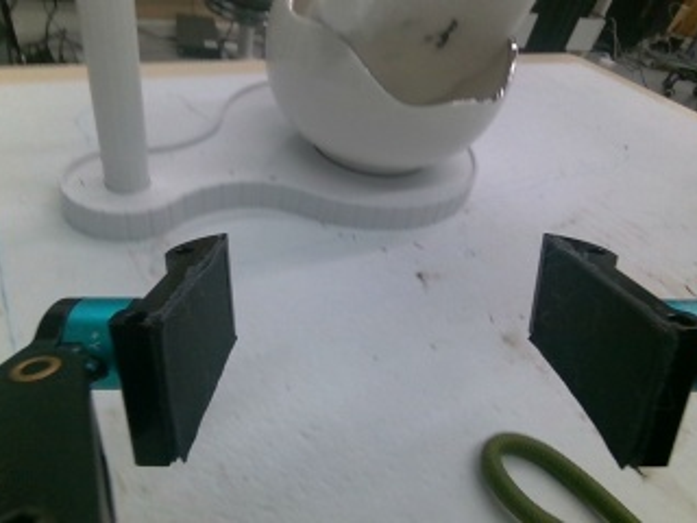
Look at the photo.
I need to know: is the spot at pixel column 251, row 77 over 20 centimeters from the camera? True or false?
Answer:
true
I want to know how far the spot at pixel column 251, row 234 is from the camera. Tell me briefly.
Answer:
23.1 centimeters, roughly.
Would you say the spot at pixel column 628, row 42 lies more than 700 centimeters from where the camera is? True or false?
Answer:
false
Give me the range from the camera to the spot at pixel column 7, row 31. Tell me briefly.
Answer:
Maybe 123.9 centimeters.
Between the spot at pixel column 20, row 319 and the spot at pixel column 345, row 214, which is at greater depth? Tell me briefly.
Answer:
The spot at pixel column 345, row 214 is more distant.
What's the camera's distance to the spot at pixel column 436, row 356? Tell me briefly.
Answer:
It's about 19.8 centimeters away.
